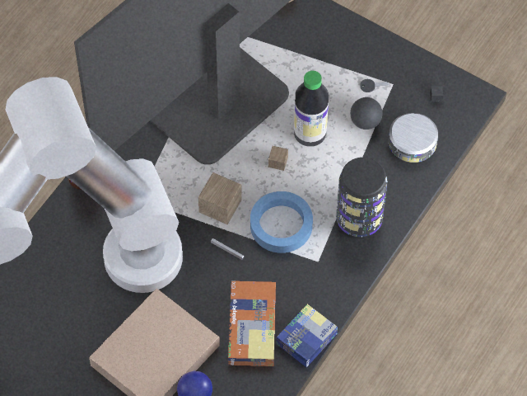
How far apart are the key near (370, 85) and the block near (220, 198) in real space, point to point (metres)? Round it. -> 0.4
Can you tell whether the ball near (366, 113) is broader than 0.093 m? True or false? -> false
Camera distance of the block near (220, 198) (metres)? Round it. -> 3.0
